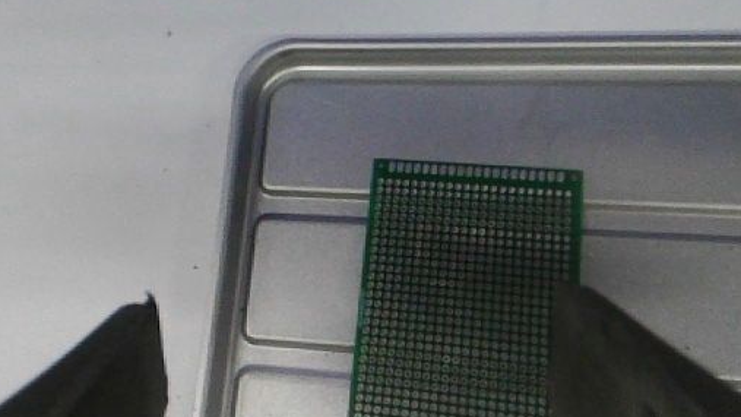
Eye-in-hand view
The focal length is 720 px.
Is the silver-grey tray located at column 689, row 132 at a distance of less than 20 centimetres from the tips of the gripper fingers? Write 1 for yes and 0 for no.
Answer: 1
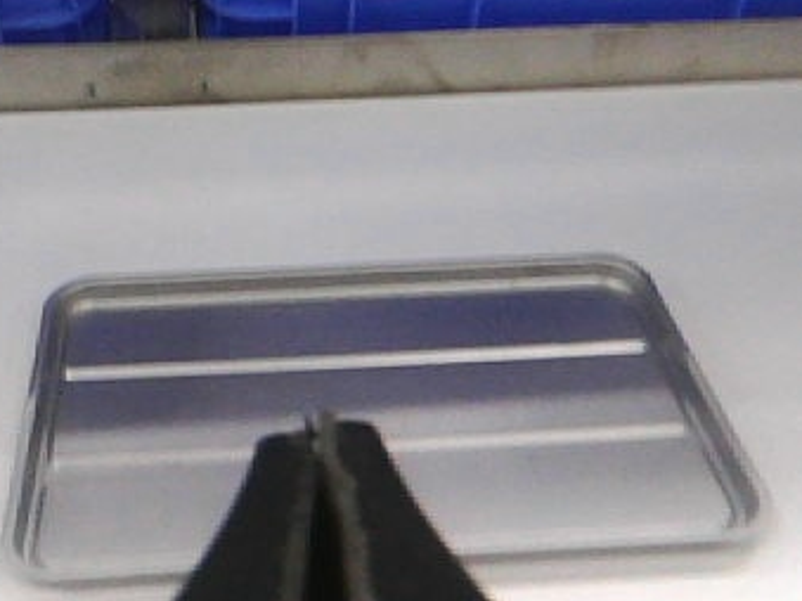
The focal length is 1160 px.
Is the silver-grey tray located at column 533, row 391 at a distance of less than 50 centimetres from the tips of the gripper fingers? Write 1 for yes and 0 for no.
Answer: 1
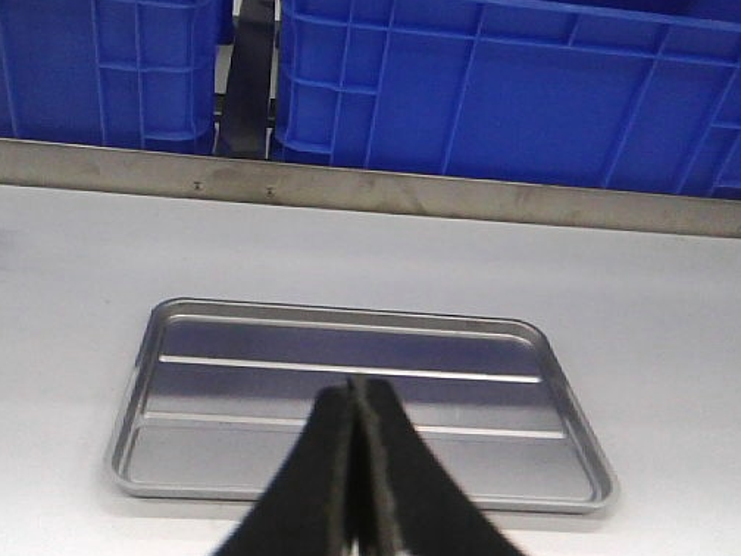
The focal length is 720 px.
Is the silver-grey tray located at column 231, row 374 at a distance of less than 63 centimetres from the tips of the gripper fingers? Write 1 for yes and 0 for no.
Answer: 1
